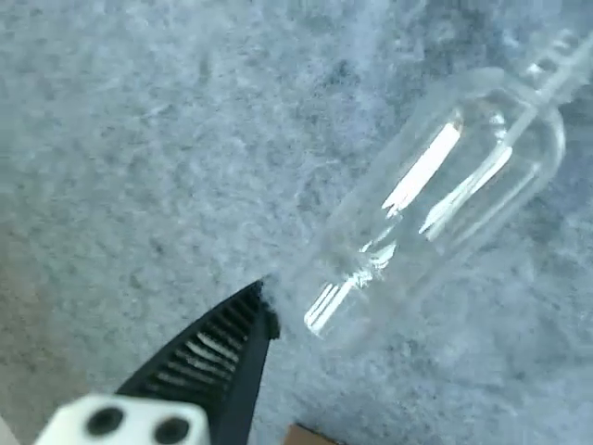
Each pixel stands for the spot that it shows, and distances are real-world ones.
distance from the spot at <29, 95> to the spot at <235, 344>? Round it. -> About 17 centimeters.
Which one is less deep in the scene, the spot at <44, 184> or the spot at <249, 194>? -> The spot at <249, 194>.
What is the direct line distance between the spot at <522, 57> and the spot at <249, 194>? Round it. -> About 11 centimeters.
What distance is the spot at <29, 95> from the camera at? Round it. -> About 19 centimeters.
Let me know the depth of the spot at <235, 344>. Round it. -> About 10 centimeters.
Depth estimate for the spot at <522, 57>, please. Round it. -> About 13 centimeters.
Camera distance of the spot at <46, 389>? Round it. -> About 29 centimeters.
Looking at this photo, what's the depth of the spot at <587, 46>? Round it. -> About 12 centimeters.
